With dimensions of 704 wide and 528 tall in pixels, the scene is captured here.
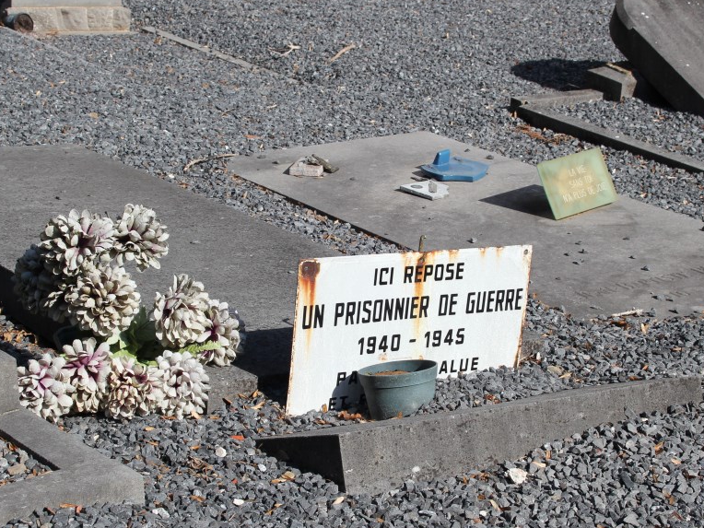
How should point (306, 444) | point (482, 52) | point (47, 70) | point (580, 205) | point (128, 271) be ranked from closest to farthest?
point (306, 444) < point (128, 271) < point (580, 205) < point (47, 70) < point (482, 52)

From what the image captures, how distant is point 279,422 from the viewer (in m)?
4.10

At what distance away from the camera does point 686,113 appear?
9.51 meters

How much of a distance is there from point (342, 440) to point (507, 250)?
4.06ft

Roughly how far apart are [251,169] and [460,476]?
4033 mm

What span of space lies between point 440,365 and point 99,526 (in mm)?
1640

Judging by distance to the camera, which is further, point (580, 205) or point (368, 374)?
point (580, 205)

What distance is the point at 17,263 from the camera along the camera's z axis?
13.4ft

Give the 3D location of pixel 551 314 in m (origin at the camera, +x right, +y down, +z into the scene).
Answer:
(0.98, 0.25, 5.36)

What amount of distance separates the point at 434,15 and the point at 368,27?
127cm

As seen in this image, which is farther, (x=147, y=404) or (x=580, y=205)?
(x=580, y=205)

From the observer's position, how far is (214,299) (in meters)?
4.89

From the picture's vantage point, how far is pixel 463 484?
3785mm

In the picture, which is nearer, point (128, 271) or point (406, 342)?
point (406, 342)

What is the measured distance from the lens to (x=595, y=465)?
12.9 feet

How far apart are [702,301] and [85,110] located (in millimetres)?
4919

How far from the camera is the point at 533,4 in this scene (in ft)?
47.1

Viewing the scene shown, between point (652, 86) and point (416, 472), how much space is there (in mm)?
7033

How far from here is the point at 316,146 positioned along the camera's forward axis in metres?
8.17

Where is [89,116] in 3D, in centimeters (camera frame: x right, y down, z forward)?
(-195, -110, 823)

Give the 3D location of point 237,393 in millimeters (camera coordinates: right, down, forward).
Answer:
(-439, 498, 4223)

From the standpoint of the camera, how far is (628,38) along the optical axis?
32.5ft

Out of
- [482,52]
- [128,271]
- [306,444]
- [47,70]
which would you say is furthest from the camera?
[482,52]
